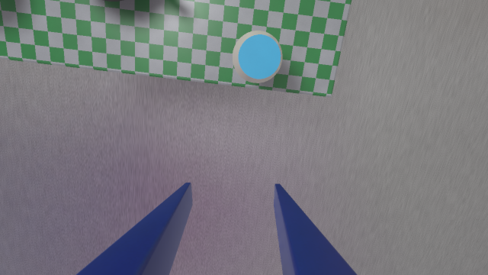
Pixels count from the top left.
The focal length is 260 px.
- Estimate depth: the bottle.
A. 374 mm
B. 183 mm
- B
- Should the end effector go left or right so it's aligned with the bottle?
A. right
B. left
- A
- Does the robot need to move its hand up or down, as its camera sees things, to point at the bottle?
A. down
B. up
- B
- you're the gripper. is pixel (x=42, y=53) less than 600 mm from your fingertips?
A. Yes
B. No
- A
- How far does the TCP still need to travel forward to reach the level of pixel (x=32, y=35)?
A. 45 mm
B. 163 mm
C. 106 mm
D. 69 mm
- B
- State the lateral offset of pixel (x=32, y=35) with respect to the gripper tips.
A. left by 233 mm
B. right by 233 mm
- A
